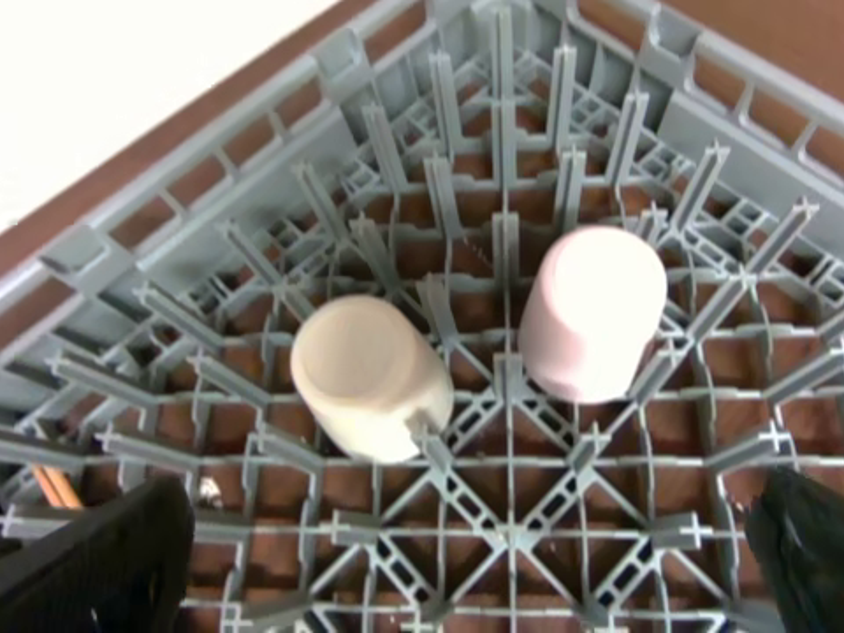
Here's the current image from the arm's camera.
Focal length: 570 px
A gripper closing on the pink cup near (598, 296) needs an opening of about 58 millimetres.
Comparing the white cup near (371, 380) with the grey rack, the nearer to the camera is the white cup.
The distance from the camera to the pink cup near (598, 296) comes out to 253 millimetres.
